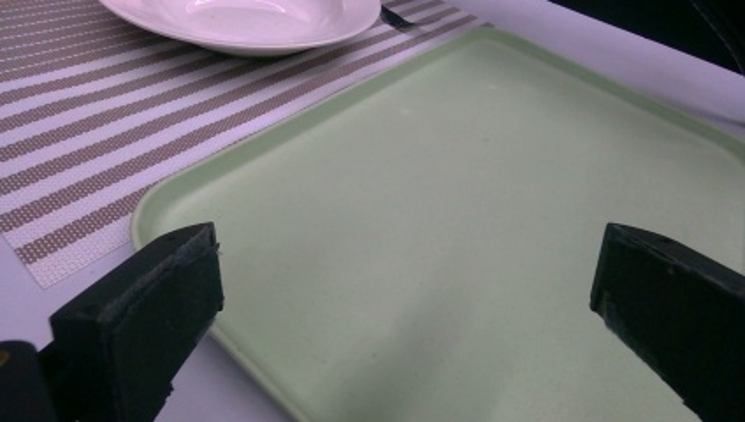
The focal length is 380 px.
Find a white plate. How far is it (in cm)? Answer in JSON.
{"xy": [236, 27], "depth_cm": 30.8}
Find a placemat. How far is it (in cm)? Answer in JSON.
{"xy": [125, 102], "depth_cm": 23.4}
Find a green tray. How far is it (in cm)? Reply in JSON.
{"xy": [412, 210], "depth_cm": 21.3}
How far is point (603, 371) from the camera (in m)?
0.168
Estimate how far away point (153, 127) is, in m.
0.224
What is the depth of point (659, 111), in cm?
33.4
